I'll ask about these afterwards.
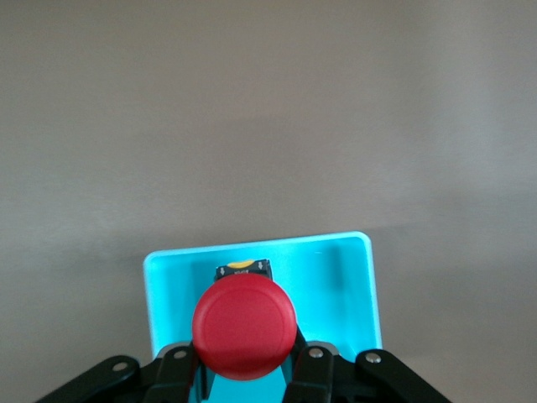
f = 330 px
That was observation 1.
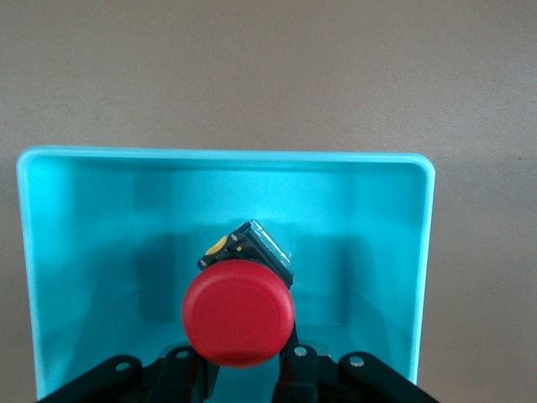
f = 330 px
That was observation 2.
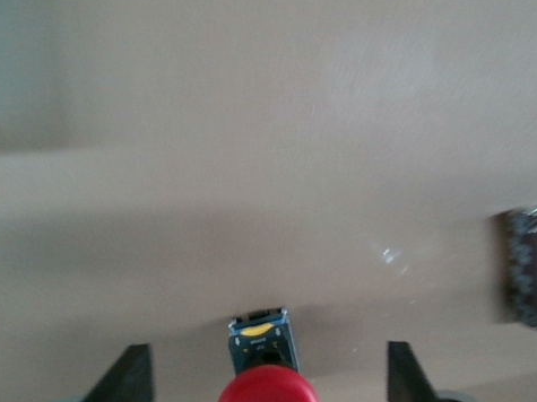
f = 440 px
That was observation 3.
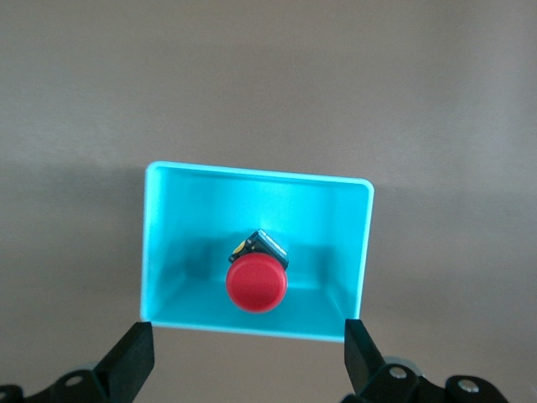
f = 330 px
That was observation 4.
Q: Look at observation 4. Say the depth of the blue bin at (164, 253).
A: about 23.5 centimetres
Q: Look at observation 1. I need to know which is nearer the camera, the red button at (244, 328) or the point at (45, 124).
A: the red button at (244, 328)
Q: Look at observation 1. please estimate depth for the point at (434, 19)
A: about 27.3 centimetres
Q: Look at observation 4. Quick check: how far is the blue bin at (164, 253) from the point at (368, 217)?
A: about 14.4 centimetres
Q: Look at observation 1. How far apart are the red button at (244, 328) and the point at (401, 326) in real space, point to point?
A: about 20.0 centimetres
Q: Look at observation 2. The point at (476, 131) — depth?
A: about 17.6 centimetres
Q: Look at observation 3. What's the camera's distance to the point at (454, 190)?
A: about 23.0 centimetres
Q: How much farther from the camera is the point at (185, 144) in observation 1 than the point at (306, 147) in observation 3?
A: 5.4 centimetres
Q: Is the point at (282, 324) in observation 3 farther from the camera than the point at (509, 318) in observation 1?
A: no
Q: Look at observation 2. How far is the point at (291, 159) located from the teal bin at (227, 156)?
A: about 2.2 centimetres
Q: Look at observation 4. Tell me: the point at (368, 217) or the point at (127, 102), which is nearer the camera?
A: the point at (368, 217)
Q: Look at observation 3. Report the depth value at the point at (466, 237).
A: about 23.2 centimetres
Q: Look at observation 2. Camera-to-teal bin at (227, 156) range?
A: about 11.0 centimetres
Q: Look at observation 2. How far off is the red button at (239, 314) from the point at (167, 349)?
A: about 5.4 centimetres
